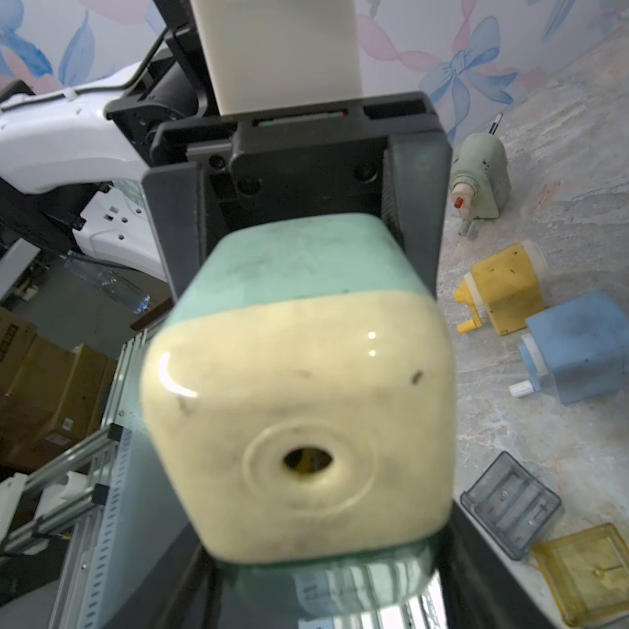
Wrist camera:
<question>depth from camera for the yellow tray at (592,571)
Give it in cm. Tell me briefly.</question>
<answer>Around 26.2cm.</answer>
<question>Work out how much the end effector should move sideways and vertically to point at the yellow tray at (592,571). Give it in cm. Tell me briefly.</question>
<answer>Approximately 18.9cm to the right and 18.8cm down.</answer>
